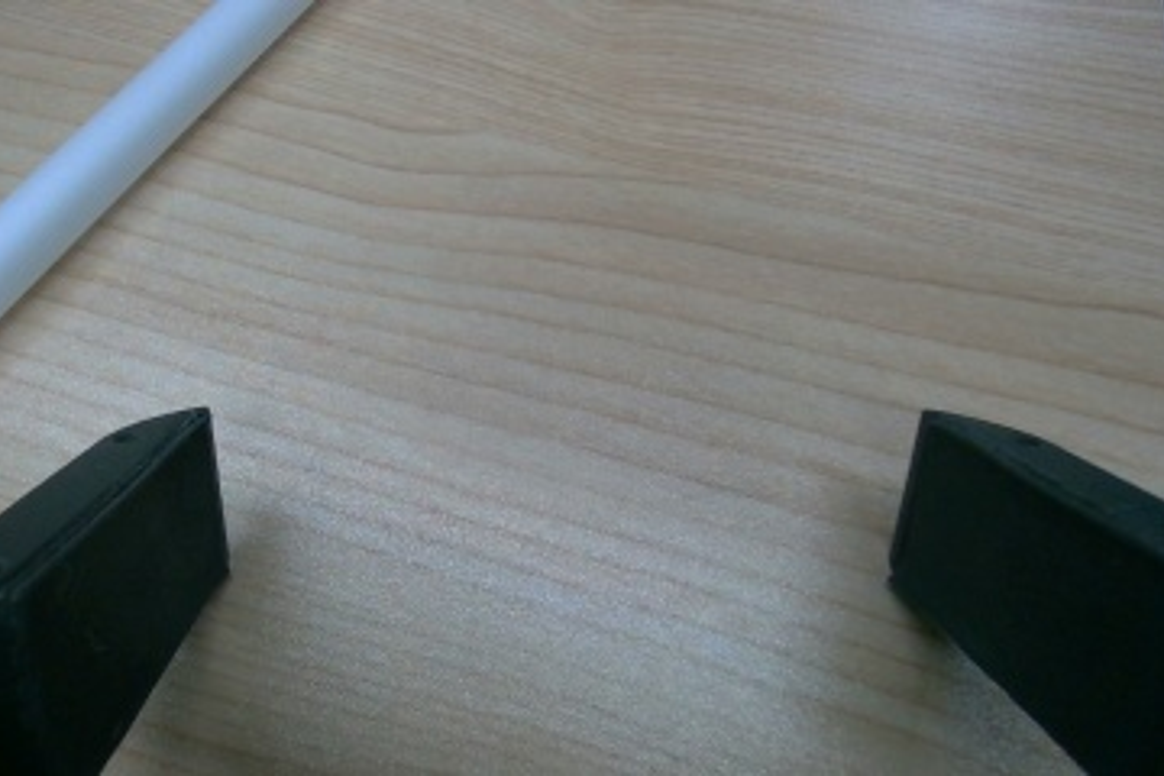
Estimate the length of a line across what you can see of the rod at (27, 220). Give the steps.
True span ≈ 1.2 cm
Endpoints: (6, 199), (61, 253)
Apparent span = √((61 − 6)² + (253 − 199)²) = 77 px
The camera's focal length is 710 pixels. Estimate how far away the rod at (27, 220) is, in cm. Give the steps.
Distance = focal length × true span ÷ apparent span = 710 × 1.2 ÷ 77 = 11.1 cm
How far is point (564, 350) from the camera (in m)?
0.116
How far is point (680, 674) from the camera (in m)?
0.095
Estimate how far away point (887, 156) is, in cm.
13.3
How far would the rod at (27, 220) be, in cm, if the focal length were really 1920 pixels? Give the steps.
Distance = focal length × true span ÷ apparent span = 1920 × 1.2 ÷ 77 = 29.9 cm
